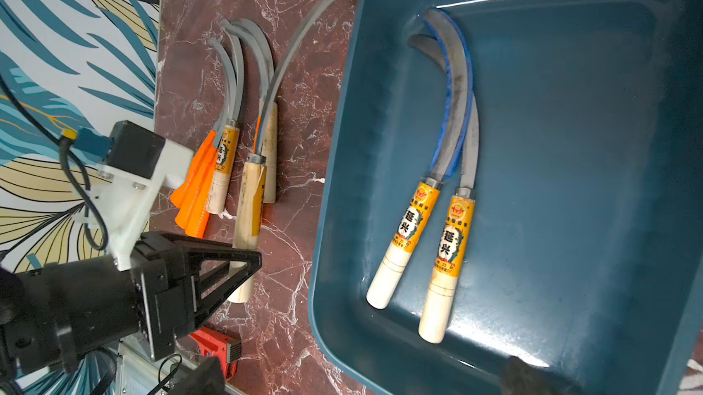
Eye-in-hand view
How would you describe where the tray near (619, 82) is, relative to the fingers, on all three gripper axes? 20 cm to the right / 8 cm up / 17 cm forward
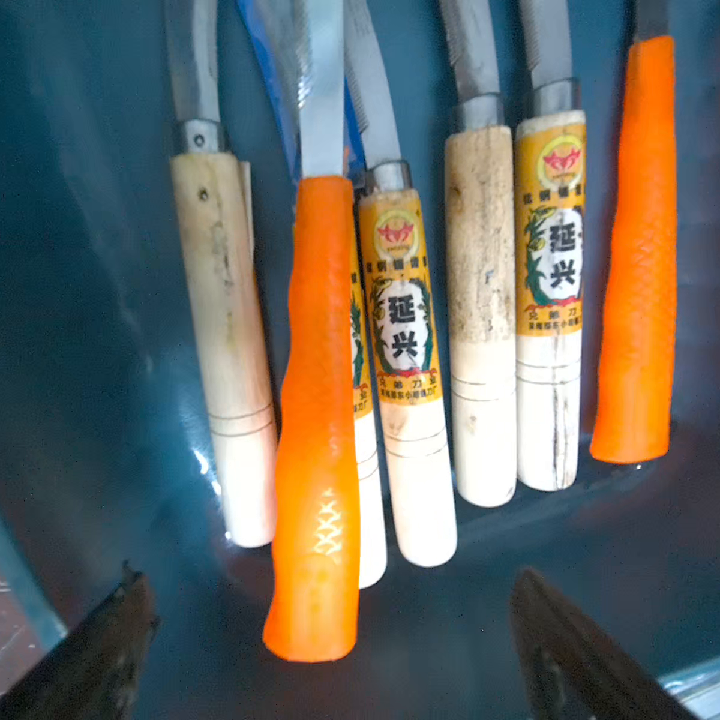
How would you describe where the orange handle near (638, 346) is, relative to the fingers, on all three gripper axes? 12 cm to the right / 2 cm up / 8 cm forward
